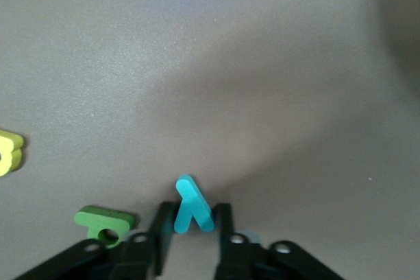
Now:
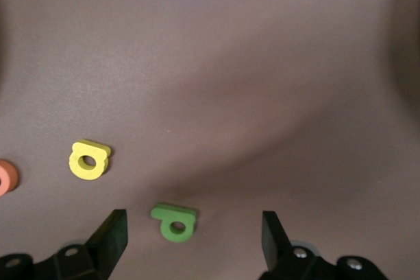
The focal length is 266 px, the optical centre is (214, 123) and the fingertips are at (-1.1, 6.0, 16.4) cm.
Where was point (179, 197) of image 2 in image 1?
[116, 199]
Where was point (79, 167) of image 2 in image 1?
out of view
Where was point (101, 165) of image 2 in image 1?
[8, 159]
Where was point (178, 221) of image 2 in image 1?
[109, 228]
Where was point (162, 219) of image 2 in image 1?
[88, 226]
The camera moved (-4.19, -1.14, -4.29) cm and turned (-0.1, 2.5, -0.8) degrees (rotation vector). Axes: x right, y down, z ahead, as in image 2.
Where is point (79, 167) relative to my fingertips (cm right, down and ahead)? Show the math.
In image 1: out of view, so can't triangulate
Depth by eye ≈ 18.2 cm
Right of the camera = (x − centre x) × depth / focal length = (79 − 214) × 18.2 / 266 = -9.2 cm
Down from the camera = (y − centre y) × depth / focal length = (167 − 123) × 18.2 / 266 = 3.0 cm
From the fingertips = (right, down, depth) − fingertips = (-9.2, 3.0, 18.2) − (-1.1, 6.0, 16.4) = (-8.1, -3.0, 1.8) cm
Would closing now pinch that exact spot? no
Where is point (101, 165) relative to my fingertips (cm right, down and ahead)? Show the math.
In image 1: (8, 159)
Lens distortion: small
Corrected for the turn = (8, 159) rotated by (0.1, -2.5, 0.8) degrees = (-12, 157)
Parallax in x = -12 − 101 = -113 px
Pixels from centre = -12 − 214 = -226 px
Depth = (focal length × move right − pixels from centre × move ahead) / parallax = (266 × (-4.19) − (-226) × (-4.29)) / (-113) = (-1114.54 − 969.54) / (-113) = -2084.08 / (-113) = 18.4 cm
Right of the camera = (x − centre x) × depth / focal length = (101 − 214) × 18.4 / 266 = -7.8 cm
Down from the camera = (y − centre y) × depth / focal length = (165 − 123) × 18.4 / 266 = 2.9 cm
From the fingertips = (right, down, depth) − fingertips = (-7.8, 2.9, 18.4) − (-1.1, 6.0, 16.4) = (-6.7, -3.1, 2.0) cm
Would closing now pinch that exact spot? no
